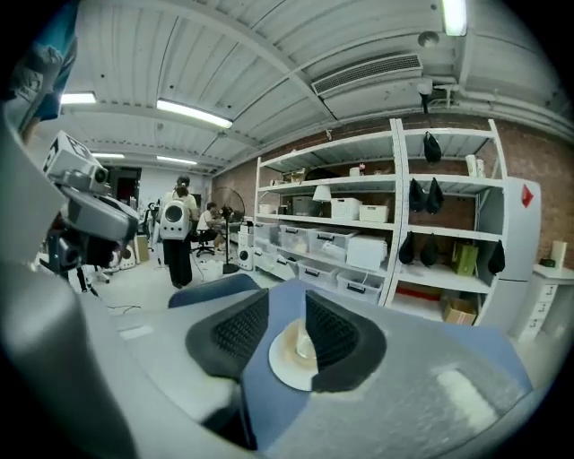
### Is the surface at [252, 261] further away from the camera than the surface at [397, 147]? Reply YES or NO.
YES.

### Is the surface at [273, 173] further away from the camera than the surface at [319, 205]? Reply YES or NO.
YES.

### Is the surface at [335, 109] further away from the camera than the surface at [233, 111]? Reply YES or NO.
NO.

